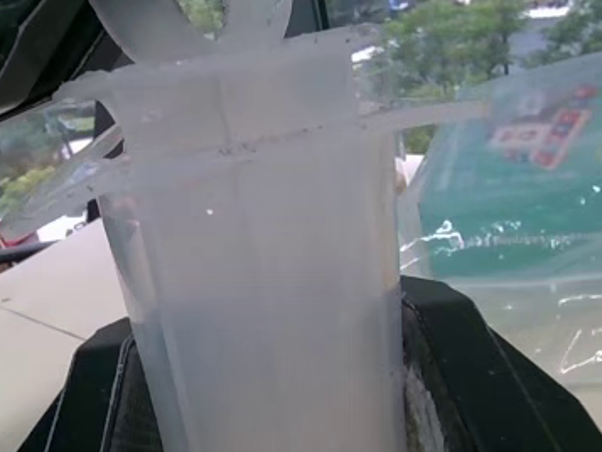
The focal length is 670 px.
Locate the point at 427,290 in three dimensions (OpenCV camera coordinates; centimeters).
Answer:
(1.5, 0.8, 8.4)

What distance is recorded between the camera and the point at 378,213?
0.075m

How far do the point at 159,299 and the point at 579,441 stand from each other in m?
0.044

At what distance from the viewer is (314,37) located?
0.235ft

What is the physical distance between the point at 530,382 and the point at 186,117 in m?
0.044

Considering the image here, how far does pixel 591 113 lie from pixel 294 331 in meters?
0.384

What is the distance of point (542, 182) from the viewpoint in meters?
0.400

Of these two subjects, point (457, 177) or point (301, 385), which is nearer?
point (301, 385)

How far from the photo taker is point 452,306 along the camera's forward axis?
0.080 m

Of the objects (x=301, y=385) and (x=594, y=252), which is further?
(x=594, y=252)

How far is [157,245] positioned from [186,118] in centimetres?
1.4

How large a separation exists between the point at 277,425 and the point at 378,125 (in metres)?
0.034

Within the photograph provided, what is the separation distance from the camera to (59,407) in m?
0.068

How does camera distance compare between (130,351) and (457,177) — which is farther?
(457,177)

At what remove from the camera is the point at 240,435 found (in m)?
0.074

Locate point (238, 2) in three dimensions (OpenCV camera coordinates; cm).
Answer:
(-0.7, -2.3, 7.1)

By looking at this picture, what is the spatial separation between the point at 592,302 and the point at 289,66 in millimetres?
303

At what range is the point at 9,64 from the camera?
0.212ft

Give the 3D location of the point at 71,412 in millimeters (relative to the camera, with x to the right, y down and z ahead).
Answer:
(-24, 20, 67)

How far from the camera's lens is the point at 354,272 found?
0.241 ft

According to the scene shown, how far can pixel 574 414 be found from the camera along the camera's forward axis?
0.065 m
